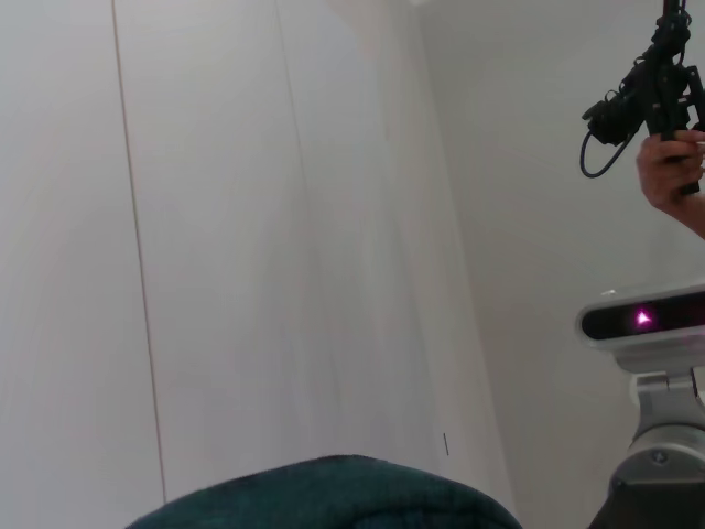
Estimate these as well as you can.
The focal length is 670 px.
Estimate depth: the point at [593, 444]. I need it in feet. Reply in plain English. I'd estimate 4.9 ft.
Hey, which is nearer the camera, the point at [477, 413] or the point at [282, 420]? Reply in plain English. The point at [282, 420] is in front.
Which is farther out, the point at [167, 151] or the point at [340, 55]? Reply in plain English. The point at [340, 55] lies farther out.
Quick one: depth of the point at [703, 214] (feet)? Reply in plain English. Approximately 2.9 ft.
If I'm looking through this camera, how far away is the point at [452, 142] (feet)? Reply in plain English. Depth: 5.7 ft.
